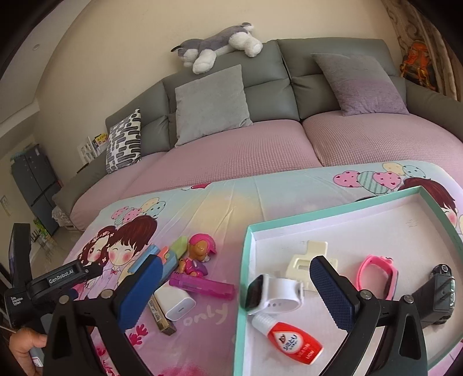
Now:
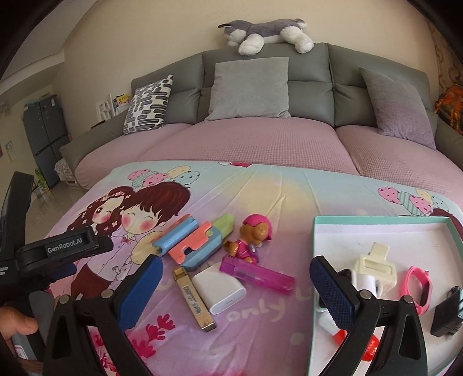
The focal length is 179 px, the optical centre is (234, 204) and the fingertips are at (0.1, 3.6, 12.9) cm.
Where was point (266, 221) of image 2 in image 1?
[206, 238]
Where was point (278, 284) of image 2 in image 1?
[218, 292]
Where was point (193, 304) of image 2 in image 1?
[155, 313]
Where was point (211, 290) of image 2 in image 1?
[165, 301]
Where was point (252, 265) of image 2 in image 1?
[195, 278]
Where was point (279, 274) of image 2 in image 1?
[220, 283]
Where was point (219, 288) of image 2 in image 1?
[171, 299]
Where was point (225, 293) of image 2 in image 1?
[174, 302]
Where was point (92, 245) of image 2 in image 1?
[81, 273]
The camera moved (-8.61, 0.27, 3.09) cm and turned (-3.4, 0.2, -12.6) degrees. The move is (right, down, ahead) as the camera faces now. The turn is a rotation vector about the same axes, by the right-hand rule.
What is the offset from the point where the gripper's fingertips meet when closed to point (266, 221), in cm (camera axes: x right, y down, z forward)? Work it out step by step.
In image 1: (206, 238)
Lens distortion: small
With the camera's turn undone = (206, 238) rotated by (3.4, -0.2, 12.6) degrees = (200, 220)
Shift in x = 200 - 266 = -66 px
Pixels from centre = 200 - 234 = -34 px
Depth = (focal length × move right - pixels from centre × move ahead) / shift = (179 × (-8.61) - (-34) × 3.09) / (-66) = (-1541.19 - (-105.06)) / (-66) = -1436.13 / (-66) = 21.8 cm
Right of the camera = (x - centre x) × depth / focal length = (266 - 234) × 21.8 / 179 = 3.9 cm
Down from the camera = (y - centre y) × depth / focal length = (221 - 204) × 21.8 / 179 = 2.1 cm
Offset = (right, down, depth) - fingertips = (3.9, 2.1, 21.8) - (0.1, 3.6, 12.9) = (3.8, -1.5, 8.9) cm
Between the fingers? no
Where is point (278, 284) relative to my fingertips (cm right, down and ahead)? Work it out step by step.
In image 1: (218, 292)
Lens distortion: too large to triangulate
Depth ≈ 16.6 cm
Right of the camera ≈ 4.4 cm
Down from the camera ≈ 8.2 cm
Offset = (right, down, depth) - fingertips = (4.4, 8.2, 16.6) - (0.1, 3.6, 12.9) = (4.3, 4.6, 3.7) cm
Between the fingers? no
